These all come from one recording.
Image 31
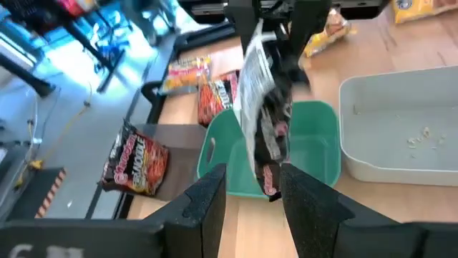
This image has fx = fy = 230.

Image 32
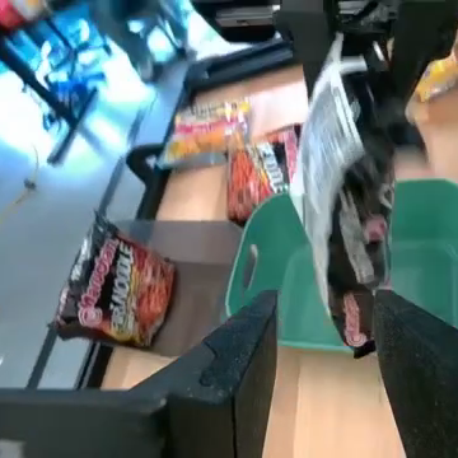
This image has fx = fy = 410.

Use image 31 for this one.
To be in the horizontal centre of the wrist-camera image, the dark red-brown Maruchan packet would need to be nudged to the right.
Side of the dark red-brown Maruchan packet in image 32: left.
